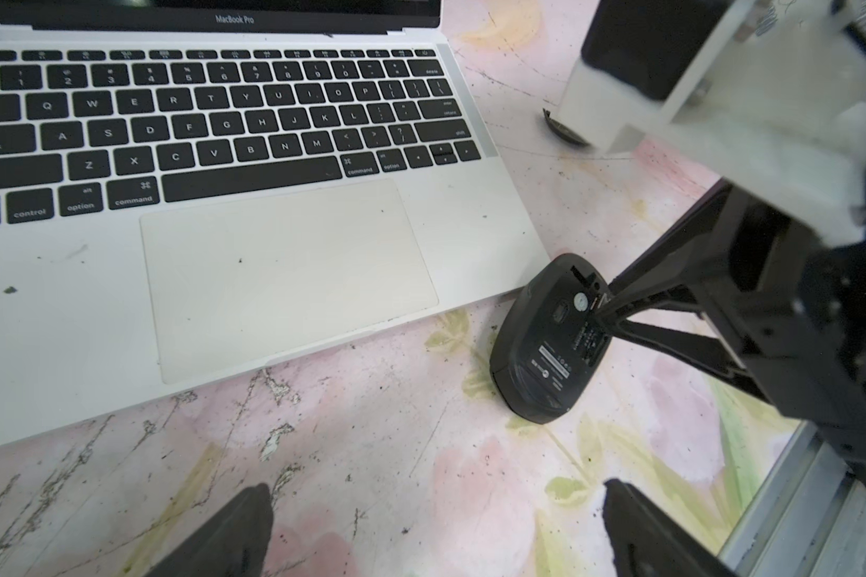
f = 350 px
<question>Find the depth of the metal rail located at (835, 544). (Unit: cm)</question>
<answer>23.1</answer>
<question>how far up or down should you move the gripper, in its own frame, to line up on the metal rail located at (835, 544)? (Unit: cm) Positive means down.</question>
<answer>14.7</answer>
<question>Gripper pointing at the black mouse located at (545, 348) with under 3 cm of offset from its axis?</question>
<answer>no</answer>
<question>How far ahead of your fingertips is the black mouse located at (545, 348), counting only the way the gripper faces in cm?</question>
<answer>9.8</answer>
